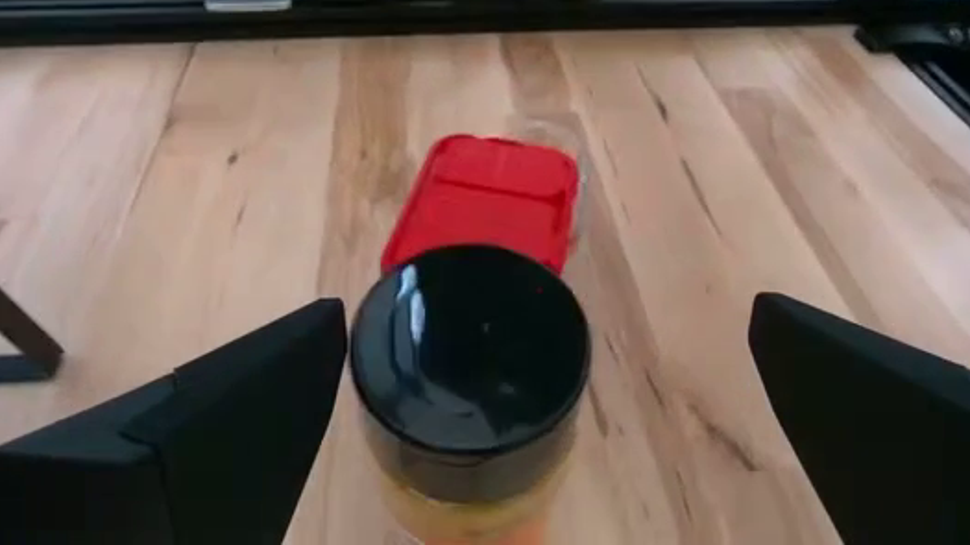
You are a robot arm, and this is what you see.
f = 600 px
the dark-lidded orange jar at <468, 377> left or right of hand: left
